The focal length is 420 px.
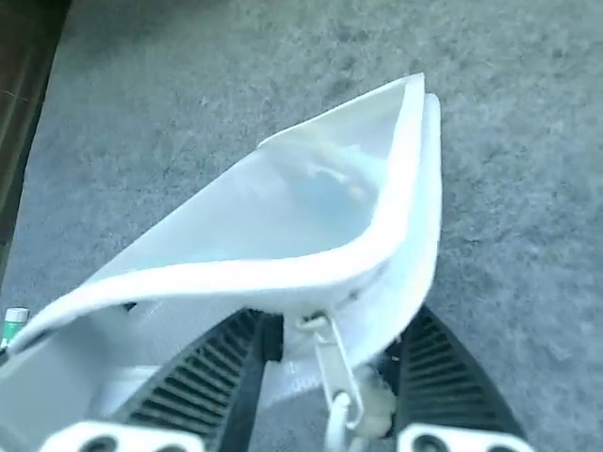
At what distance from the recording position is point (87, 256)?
1.381ft

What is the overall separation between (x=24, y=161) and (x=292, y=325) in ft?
1.848

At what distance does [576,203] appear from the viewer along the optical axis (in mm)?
205

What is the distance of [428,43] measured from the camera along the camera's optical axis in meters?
0.266

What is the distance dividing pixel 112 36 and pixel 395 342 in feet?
1.644

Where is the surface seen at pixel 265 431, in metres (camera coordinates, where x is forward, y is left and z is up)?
(0.274, 0.030, -0.132)

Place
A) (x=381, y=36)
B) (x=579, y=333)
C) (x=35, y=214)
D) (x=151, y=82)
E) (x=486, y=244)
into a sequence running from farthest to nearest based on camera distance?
1. (x=35, y=214)
2. (x=151, y=82)
3. (x=381, y=36)
4. (x=486, y=244)
5. (x=579, y=333)

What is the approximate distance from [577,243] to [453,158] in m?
0.076

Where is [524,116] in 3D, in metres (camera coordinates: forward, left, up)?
(0.226, -0.113, 0.058)

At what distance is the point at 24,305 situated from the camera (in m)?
0.468

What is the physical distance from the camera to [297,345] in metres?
0.112

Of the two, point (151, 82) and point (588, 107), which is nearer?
point (588, 107)

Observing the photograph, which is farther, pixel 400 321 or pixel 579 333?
pixel 579 333

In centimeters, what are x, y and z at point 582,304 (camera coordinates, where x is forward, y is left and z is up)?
(19.6, -12.4, -3.6)

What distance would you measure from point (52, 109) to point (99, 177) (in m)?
0.157

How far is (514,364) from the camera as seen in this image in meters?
0.206

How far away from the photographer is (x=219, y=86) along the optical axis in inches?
14.37

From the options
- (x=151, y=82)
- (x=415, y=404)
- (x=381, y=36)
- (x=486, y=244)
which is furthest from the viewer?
(x=151, y=82)

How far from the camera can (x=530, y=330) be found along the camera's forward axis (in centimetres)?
20.5

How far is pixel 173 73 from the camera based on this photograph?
40.1 centimetres

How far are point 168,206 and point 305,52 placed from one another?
0.173 m

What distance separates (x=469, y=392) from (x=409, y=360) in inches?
0.56

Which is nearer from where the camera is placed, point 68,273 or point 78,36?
point 68,273
